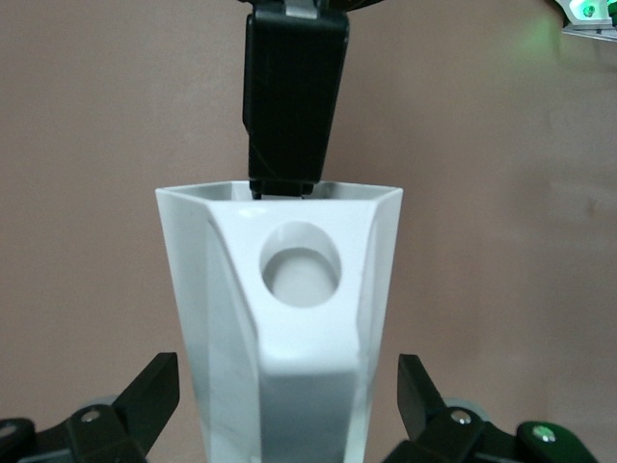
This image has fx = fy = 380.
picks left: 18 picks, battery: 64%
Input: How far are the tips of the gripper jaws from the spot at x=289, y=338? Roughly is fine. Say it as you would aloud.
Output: two inches
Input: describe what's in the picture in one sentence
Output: a white angular part with a round recess and a black piece at its top stands out against a plain brownish surface, with black jointed parts at the lower left and right and a bit of green light in the top right corner.
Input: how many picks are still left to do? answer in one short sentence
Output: there are 18 picks left.
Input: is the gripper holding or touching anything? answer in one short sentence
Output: it doesn't look like it's gripping anything.
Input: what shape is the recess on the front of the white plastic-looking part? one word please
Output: round
